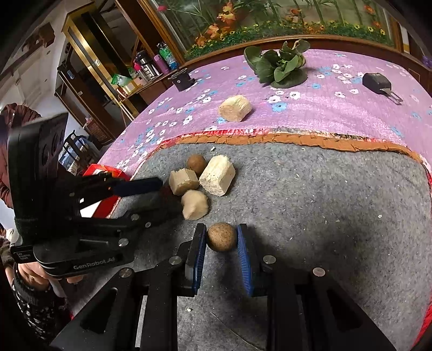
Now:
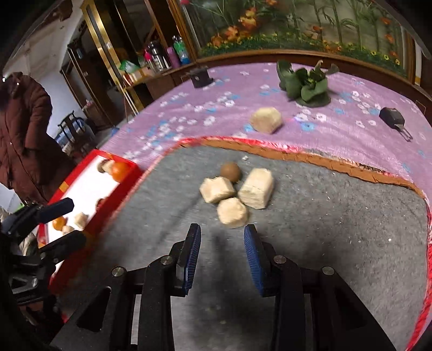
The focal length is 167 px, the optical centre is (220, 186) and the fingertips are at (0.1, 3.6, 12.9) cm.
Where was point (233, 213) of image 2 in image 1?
[195, 202]
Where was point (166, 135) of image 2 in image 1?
[151, 141]
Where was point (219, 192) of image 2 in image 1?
[181, 182]
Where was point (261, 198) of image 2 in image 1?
[217, 184]
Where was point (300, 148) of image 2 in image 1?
[266, 129]
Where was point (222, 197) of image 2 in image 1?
[184, 187]
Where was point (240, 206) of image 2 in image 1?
[203, 195]
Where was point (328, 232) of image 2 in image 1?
[298, 213]
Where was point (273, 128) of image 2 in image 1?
[241, 115]
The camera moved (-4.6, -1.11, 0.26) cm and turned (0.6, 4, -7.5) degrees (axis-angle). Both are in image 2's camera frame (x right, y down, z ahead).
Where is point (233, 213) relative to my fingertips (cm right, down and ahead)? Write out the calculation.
In image 1: (195, 202)
Lens distortion: small
Corrected for the turn = (195, 202) rotated by (-0.6, -4, 7.5) degrees = (181, 200)
Shift in x = 181 − 233 = -52 px
Pixels from centre = 181 − 220 = -39 px
Depth = (focal length × move right − pixels from centre × move ahead) / shift = (167 × (-4.6) − (-39) × 0.26) / (-52) = (-768.2 − (-10.14)) / (-52) = -758.06 / (-52) = 14.6 cm
Right of the camera = (x − centre x) × depth / focal length = (233 − 220) × 14.6 / 167 = 1.1 cm
Down from the camera = (y − centre y) × depth / focal length = (213 − 186) × 14.6 / 167 = 2.4 cm
Offset = (right, down, depth) − fingertips = (1.1, 2.4, 14.6) − (0.1, 3.6, 12.9) = (1.0, -1.2, 1.7) cm
Between the fingers? no
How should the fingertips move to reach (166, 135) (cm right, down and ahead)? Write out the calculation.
In image 1: (151, 141)
Lens distortion: too large to triangulate
Estimated depth ≈ 30.2 cm
Right of the camera ≈ -10.4 cm
Down from the camera ≈ -9.8 cm
Offset = (right, down, depth) − fingertips = (-10.4, -9.8, 30.2) − (0.1, 3.6, 12.9) = (-10.5, -13.4, 17.3) cm
Between the fingers? no
